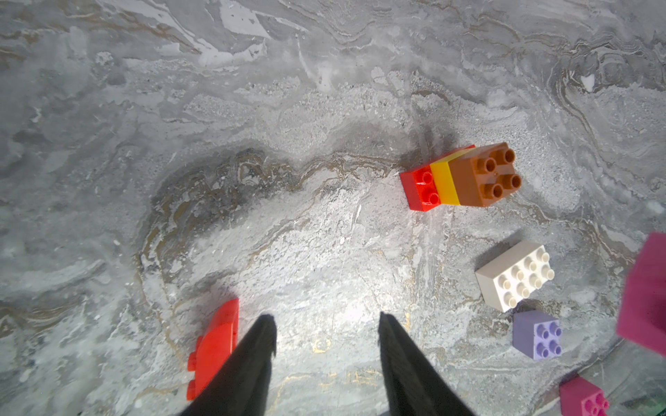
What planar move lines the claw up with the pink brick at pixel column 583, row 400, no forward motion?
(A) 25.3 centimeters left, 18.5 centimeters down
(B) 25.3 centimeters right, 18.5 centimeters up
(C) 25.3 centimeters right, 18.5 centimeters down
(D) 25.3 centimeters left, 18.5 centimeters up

(C) 25.3 centimeters right, 18.5 centimeters down

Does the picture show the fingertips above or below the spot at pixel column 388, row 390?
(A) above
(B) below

(A) above

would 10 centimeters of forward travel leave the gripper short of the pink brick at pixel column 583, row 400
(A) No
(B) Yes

(A) No

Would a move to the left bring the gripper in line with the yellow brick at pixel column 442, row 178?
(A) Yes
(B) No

(B) No

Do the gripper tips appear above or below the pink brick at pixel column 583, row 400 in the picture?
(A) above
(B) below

(A) above

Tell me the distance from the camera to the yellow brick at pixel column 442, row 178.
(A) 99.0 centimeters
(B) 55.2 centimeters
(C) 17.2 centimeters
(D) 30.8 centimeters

(C) 17.2 centimeters

